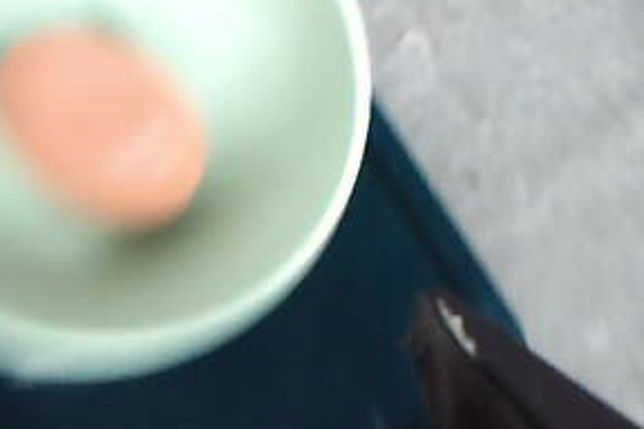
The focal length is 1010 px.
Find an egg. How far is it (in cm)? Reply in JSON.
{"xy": [108, 132], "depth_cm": 27.6}
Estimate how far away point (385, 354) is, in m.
0.293
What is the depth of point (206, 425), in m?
0.276
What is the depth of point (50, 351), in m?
0.219
